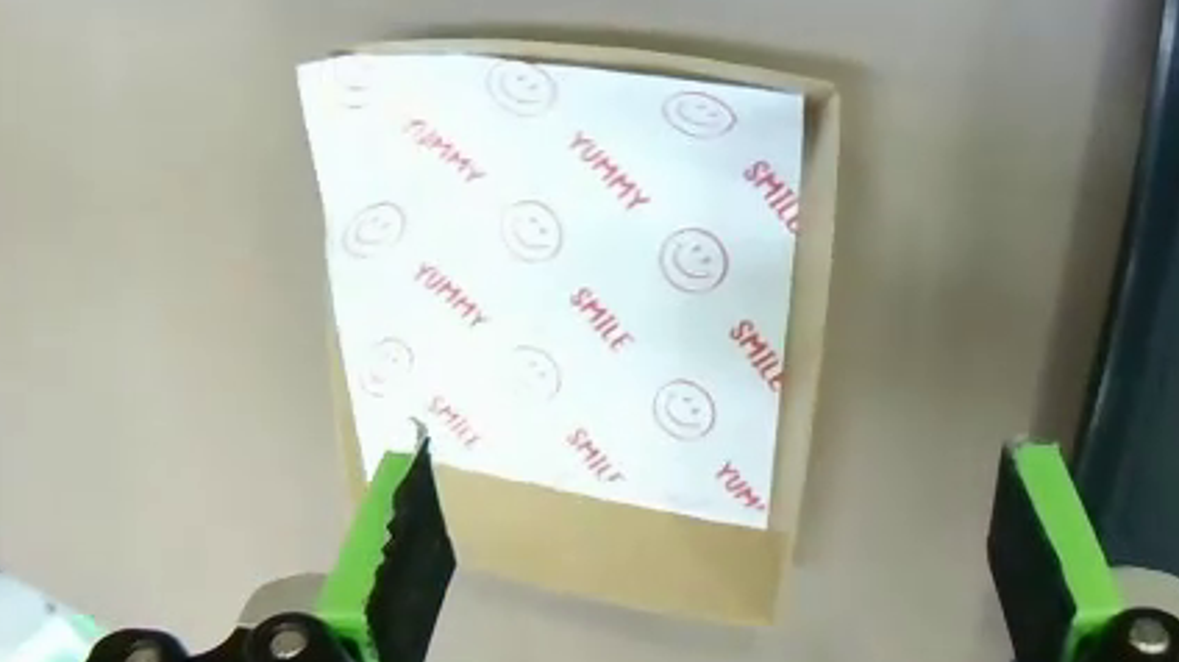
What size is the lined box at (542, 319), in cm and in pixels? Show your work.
Physical span ~ 13.4 cm
Edge pixels: (329, 299), (822, 347)
Apparent span = sqrt((822 - 329)**2 + (347 - 299)**2) = 495 px
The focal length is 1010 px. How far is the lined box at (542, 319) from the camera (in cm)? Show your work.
Depth = focal length * physical span / apparent span = 1010 * 13.4 / 495 = 27.3 cm
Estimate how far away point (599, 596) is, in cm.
26.1
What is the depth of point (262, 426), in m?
0.316
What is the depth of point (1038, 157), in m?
0.238
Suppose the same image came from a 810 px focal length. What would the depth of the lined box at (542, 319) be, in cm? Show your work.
Depth = focal length * physical span / apparent span = 810 * 13.4 / 495 = 21.9 cm
